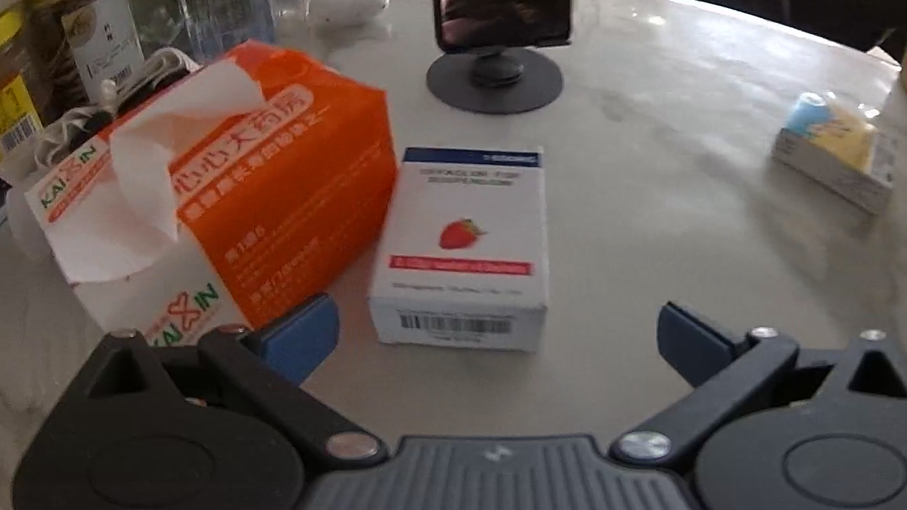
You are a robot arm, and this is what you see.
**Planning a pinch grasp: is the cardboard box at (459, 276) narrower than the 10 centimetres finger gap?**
Yes

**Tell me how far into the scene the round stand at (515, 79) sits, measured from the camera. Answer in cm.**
It's about 30.9 centimetres away.

